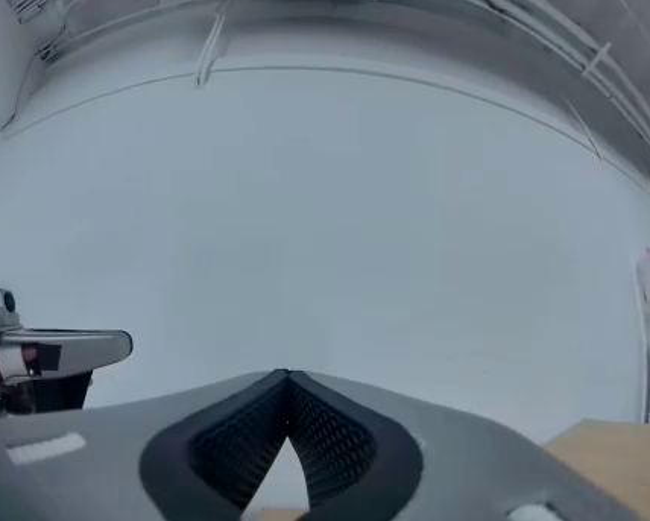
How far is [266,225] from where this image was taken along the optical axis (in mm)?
536

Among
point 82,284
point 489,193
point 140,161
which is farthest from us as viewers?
point 489,193

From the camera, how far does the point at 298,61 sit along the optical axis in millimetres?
796

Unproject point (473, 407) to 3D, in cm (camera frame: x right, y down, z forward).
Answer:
(35.6, 33.7, 44.5)

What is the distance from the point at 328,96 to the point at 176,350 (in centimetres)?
92.0

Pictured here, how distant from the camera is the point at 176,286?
0.456 m

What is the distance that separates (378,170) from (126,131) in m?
0.903

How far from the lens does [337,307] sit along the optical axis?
49.3 cm

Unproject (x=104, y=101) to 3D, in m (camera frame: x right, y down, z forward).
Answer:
(-0.994, -0.767, 0.645)

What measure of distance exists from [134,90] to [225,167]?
0.754 meters

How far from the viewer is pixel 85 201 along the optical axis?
1.605ft

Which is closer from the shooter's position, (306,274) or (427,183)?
(306,274)

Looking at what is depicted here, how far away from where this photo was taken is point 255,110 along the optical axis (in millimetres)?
675

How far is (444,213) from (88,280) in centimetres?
99.6

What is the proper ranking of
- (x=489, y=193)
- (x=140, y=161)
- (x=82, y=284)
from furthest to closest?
1. (x=489, y=193)
2. (x=140, y=161)
3. (x=82, y=284)

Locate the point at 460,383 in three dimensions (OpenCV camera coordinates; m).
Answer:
(0.321, 0.279, 0.465)

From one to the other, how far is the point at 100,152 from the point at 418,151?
1.112 meters

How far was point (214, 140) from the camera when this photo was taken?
0.611 m

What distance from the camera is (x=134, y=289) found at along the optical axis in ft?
1.432

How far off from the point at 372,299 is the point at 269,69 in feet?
3.171

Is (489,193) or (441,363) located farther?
(489,193)

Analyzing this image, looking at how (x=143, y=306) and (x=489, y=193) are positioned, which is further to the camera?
(x=489, y=193)

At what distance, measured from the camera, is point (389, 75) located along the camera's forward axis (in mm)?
830
